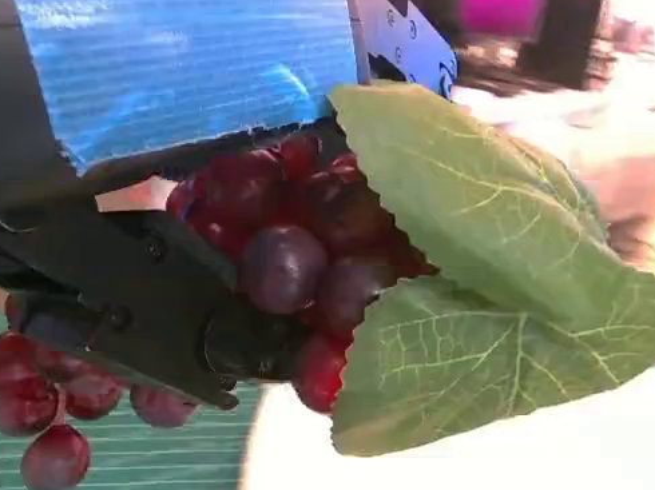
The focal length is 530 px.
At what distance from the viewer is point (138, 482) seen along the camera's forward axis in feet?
0.937

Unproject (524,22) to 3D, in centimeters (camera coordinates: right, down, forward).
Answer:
(70.8, -80.3, 180.6)

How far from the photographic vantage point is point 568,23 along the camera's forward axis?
1.765m

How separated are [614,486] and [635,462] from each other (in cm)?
2.4

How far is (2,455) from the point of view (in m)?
0.296

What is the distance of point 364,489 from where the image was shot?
0.881 ft

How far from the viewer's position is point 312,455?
0.841 feet

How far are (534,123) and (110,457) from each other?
1.726 metres

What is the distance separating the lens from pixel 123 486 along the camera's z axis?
0.927 feet

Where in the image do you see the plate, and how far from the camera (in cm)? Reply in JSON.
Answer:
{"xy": [499, 477], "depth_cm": 29.2}

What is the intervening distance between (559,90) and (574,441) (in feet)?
5.866

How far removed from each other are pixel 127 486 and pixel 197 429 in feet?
0.161

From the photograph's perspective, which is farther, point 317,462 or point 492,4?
point 492,4

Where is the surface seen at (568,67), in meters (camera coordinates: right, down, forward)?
(0.874, -0.644, 1.814)

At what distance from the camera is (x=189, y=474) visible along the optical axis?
0.956ft

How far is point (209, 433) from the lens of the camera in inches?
12.57

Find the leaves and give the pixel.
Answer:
(499, 263)
